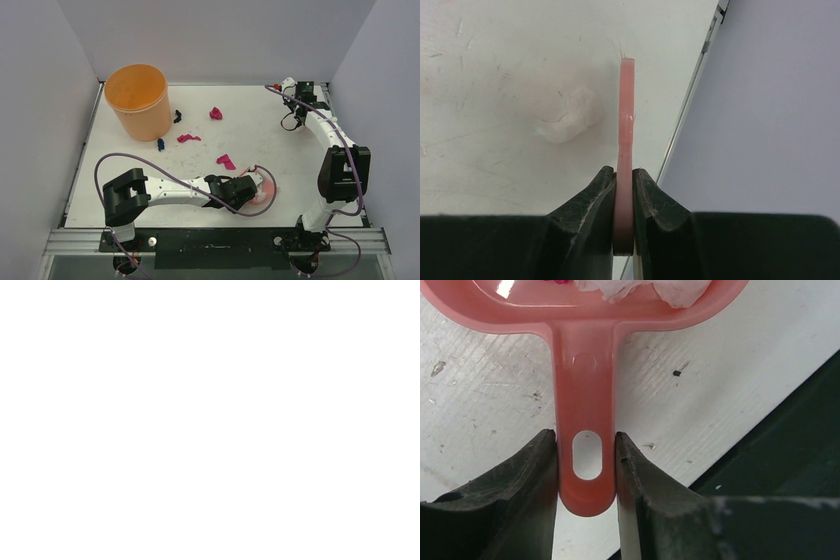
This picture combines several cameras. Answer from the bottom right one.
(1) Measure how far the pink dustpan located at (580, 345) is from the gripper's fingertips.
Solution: 4.6 cm.
